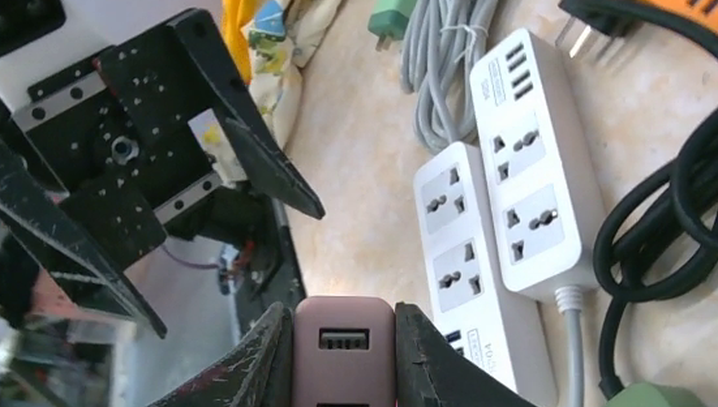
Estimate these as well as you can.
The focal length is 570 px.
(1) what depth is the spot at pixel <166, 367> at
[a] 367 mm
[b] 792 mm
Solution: b
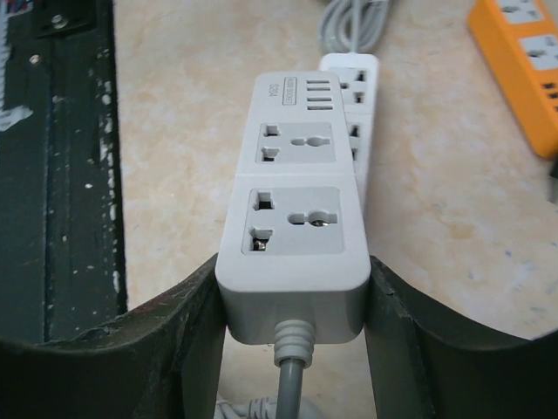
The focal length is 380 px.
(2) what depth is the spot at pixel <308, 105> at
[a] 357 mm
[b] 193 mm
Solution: b
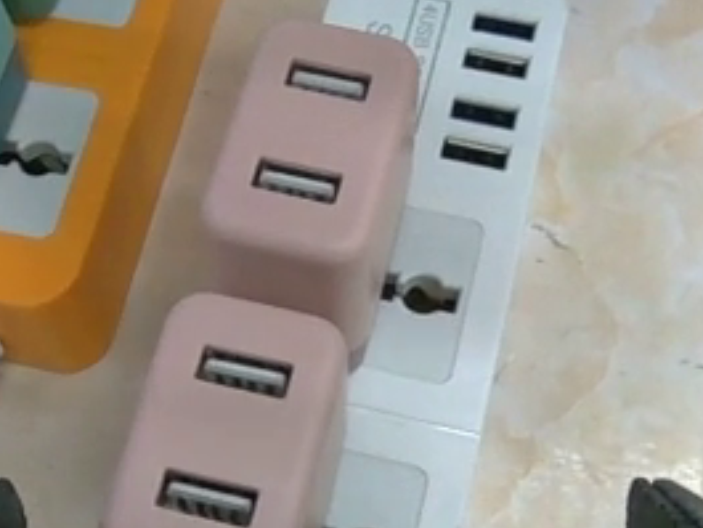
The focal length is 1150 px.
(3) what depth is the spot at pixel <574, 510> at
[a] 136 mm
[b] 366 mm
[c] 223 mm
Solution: c
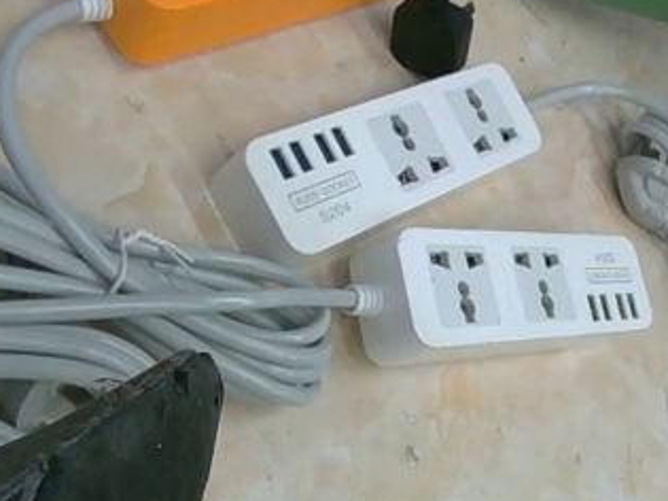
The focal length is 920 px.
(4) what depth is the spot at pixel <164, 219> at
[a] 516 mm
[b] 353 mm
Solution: b
